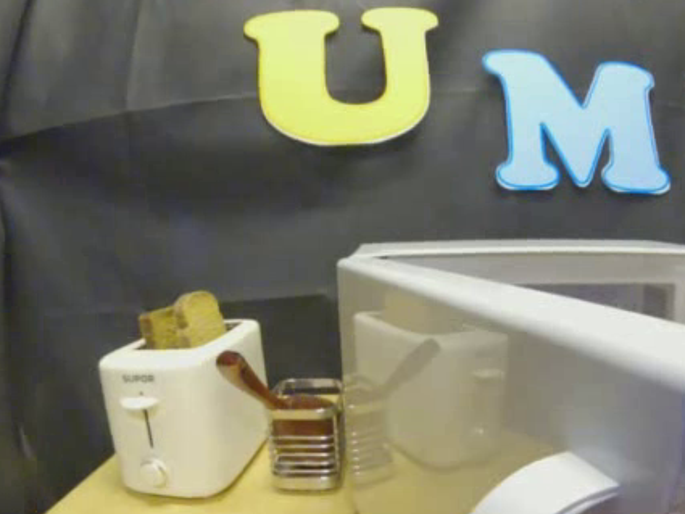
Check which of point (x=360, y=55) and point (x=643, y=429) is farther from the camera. It would be point (x=360, y=55).
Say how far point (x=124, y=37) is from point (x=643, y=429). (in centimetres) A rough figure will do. Looks like 106 cm.
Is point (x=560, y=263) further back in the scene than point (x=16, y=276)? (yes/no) No
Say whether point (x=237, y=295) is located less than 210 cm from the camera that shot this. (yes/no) Yes
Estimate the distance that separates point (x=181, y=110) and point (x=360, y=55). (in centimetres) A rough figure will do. Just about 33 cm.
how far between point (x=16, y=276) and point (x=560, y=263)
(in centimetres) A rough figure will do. About 86 cm.
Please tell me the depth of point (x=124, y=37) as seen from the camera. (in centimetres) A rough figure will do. It's roughly 86 cm from the lens.
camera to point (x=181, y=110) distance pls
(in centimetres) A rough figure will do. The depth is 84 cm.
